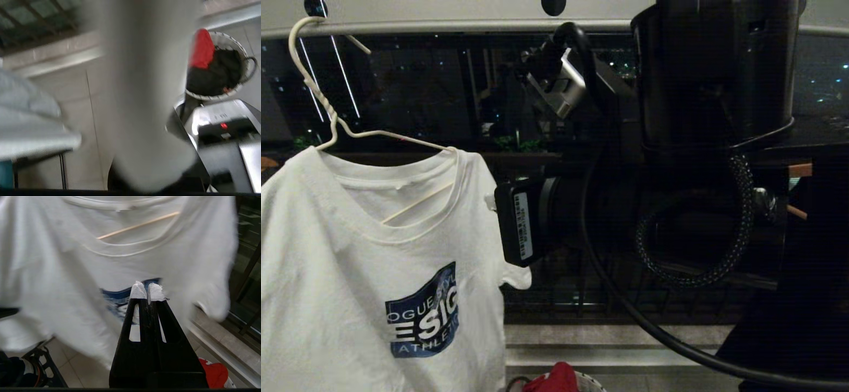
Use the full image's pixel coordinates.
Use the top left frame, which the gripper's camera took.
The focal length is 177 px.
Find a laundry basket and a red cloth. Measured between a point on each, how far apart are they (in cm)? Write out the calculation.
Laundry basket: pixel (234, 41), depth ≈ 87.0 cm
Red cloth: pixel (202, 48), depth ≈ 86.9 cm
Difference in the image plane ≈ 16.8 cm
Depth difference = 87.0 - 86.9 = 0.1 cm
Distance = √(difference in the image plane² + depth difference²) = √(16.8² + 0.1²) = 16.8 cm
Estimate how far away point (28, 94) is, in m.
0.732
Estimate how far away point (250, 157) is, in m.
0.314
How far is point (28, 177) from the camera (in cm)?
122.6
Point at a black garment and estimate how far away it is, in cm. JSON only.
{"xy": [215, 73], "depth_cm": 88.5}
